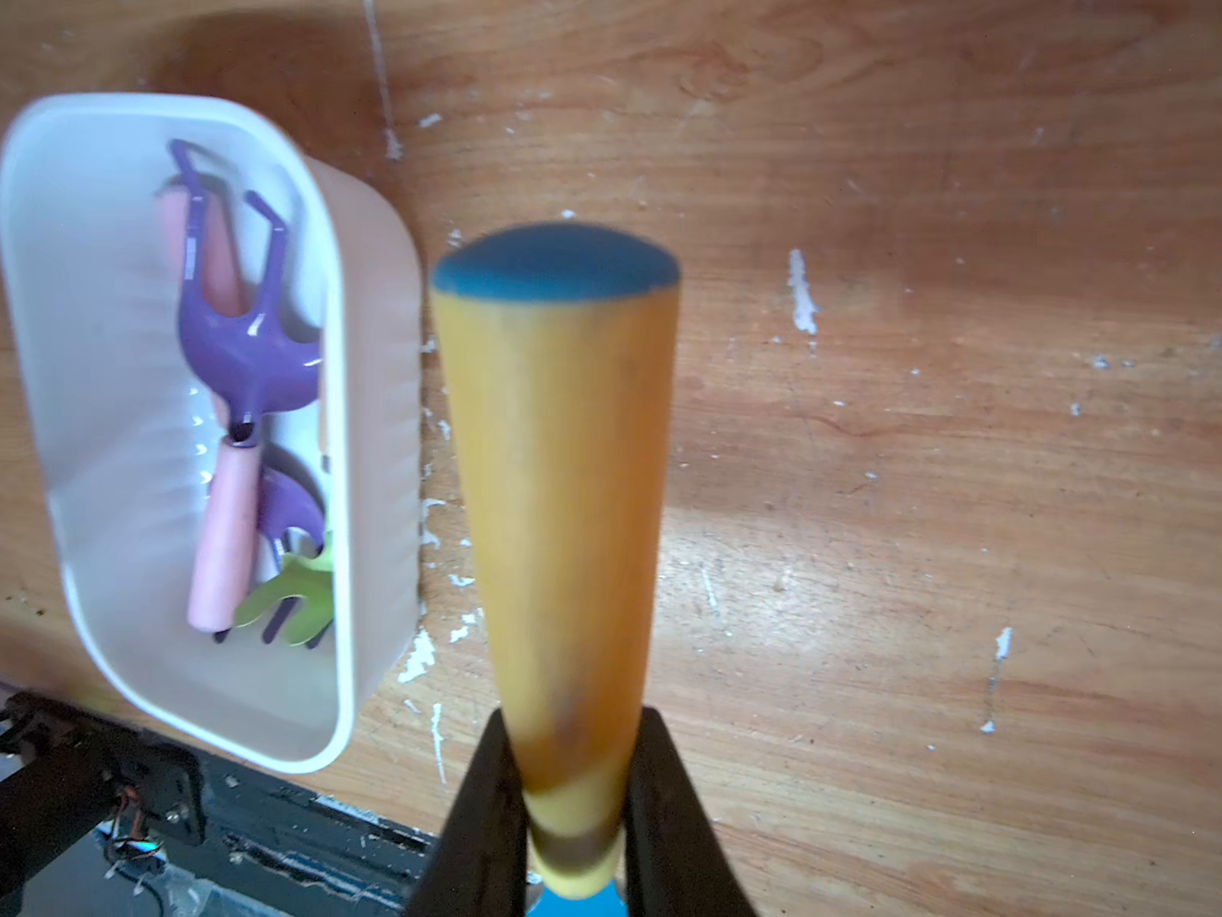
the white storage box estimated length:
24.5 cm
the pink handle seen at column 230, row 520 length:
9.6 cm
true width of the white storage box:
16.7 cm
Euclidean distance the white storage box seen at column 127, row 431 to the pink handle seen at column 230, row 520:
6.3 cm
